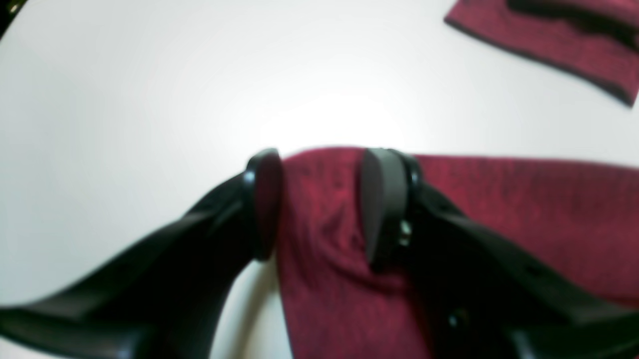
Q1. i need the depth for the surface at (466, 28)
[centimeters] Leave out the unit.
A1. 16.0

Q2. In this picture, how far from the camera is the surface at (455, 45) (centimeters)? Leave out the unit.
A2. 15.8

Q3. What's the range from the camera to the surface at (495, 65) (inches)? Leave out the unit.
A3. 5.9

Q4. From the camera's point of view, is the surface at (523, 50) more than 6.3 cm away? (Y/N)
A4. Y.

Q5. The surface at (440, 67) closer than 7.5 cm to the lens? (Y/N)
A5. N.

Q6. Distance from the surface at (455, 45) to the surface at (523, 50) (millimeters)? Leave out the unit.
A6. 36

